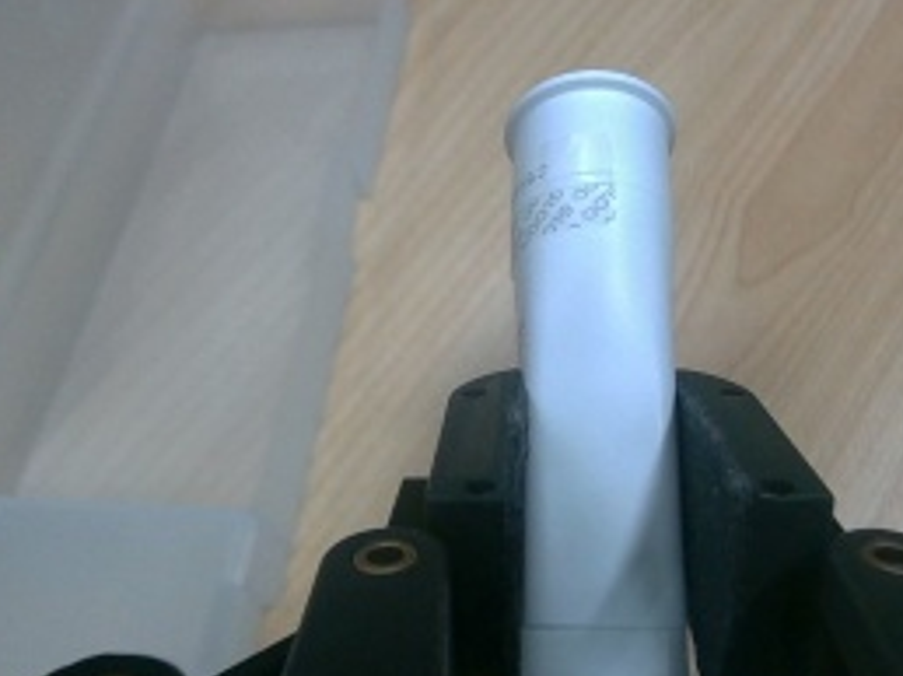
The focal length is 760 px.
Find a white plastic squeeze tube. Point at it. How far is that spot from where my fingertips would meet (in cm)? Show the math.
Where the fingertips would meet: at (589, 464), depth ≈ 11.4 cm
White plastic squeeze tube: at (589, 345), depth ≈ 10.0 cm
Forward = object depth − fingertip depth = 10.0 − 11.4 = -1.4 cm
Right of the fingertips ≈ -0.1 cm
Down from the fingertips ≈ -1.7 cm
Distance = √(forward² + right² + down²) = √((-1.4)² + (-0.1)² + (-1.7)²) = 2.2 cm
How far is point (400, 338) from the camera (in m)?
0.180
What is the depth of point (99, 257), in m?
0.201
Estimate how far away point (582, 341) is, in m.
0.101
